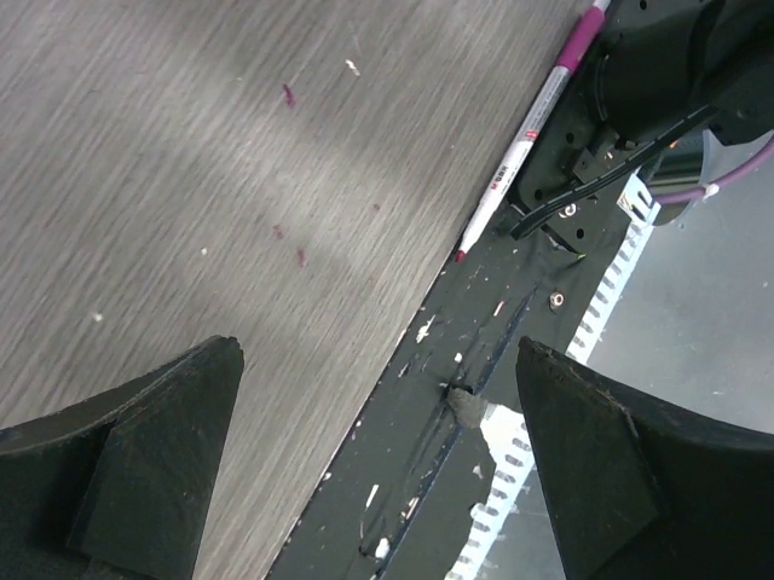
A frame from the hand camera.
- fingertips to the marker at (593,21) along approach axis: 8.4 in
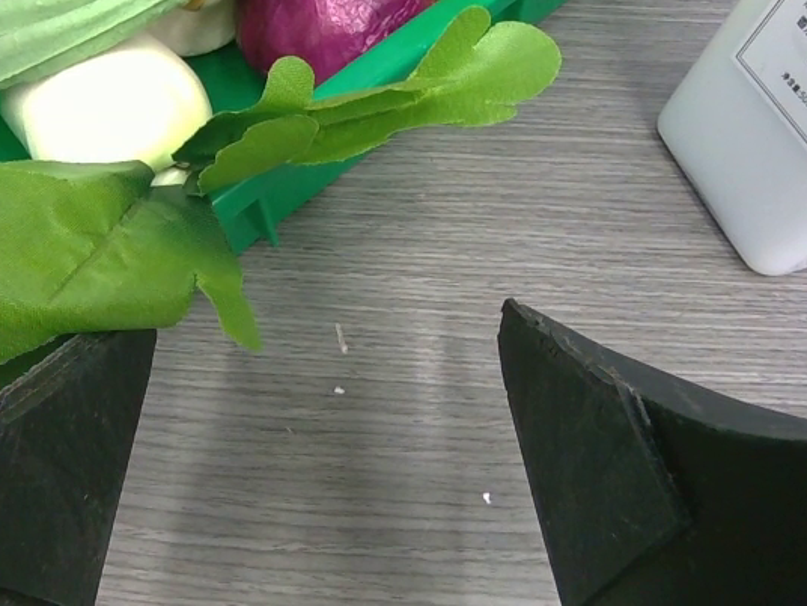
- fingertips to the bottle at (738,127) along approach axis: 2.6 in
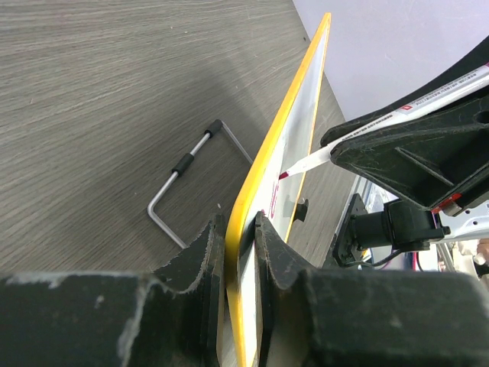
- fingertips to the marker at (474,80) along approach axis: 2.4 in
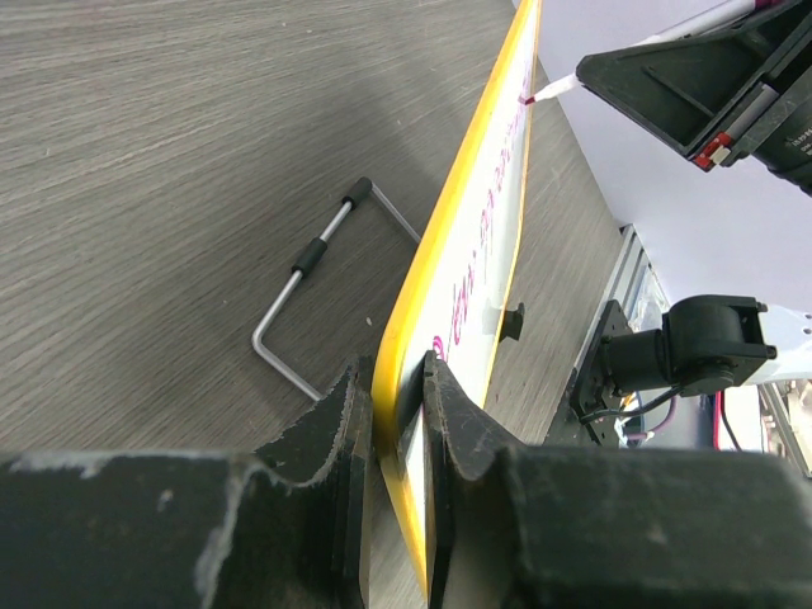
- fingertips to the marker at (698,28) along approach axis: 8.3 in
